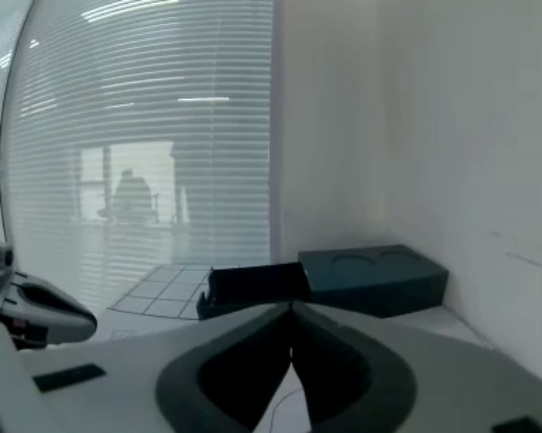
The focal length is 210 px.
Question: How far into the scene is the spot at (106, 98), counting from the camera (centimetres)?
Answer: 48.5 centimetres

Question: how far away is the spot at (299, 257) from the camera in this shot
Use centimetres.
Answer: 39.5 centimetres

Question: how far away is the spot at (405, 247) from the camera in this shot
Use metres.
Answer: 0.388 metres

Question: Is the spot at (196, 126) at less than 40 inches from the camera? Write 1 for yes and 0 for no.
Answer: 1

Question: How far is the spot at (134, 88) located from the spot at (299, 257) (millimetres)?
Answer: 615 millimetres

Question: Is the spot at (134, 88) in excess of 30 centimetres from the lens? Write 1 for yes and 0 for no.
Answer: 1

